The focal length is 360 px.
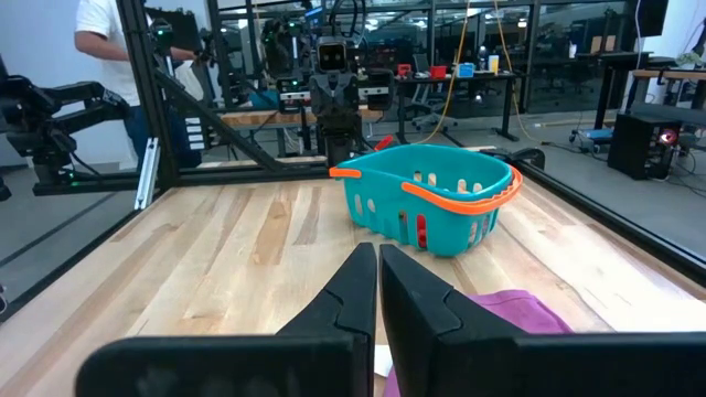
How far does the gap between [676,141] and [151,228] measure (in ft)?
12.65

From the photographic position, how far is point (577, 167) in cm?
340.8

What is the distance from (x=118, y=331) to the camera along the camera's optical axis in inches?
13.61

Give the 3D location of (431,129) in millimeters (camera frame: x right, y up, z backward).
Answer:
(1086, 939, -4972)

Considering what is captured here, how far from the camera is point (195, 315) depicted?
0.36 meters

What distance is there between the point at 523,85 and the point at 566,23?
0.84m

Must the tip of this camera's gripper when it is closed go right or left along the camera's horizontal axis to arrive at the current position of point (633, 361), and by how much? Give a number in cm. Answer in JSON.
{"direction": "right", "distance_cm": 1.8}

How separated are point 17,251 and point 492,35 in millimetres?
5047

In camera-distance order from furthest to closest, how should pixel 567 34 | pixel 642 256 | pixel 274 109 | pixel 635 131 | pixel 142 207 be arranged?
1. pixel 567 34
2. pixel 635 131
3. pixel 274 109
4. pixel 142 207
5. pixel 642 256

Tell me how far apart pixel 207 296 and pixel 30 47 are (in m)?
4.60

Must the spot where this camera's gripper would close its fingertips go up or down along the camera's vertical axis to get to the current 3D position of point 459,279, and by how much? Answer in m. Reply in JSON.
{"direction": "down", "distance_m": 0.075}

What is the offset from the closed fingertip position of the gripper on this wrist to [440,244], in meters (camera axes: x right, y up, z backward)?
(0.095, -0.039, -0.324)

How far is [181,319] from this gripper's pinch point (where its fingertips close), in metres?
0.33

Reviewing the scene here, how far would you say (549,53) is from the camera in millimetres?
4513

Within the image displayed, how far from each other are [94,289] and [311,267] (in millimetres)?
254

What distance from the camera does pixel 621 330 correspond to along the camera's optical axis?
31.9cm

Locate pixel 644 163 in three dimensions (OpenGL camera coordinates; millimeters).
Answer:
(2467, 282, -2996)

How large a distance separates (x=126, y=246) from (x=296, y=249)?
0.25 metres

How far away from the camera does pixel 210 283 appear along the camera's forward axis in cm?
41.5

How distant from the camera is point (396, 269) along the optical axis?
87mm

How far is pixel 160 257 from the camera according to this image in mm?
477

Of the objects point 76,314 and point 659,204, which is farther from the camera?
point 659,204

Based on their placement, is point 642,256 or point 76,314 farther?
point 642,256

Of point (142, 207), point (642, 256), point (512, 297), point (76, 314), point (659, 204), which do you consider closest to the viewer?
point (512, 297)

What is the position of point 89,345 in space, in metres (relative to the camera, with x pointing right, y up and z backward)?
(-0.245, -0.138, -0.329)

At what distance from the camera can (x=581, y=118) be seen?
15.730ft

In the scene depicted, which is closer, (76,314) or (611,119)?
(76,314)
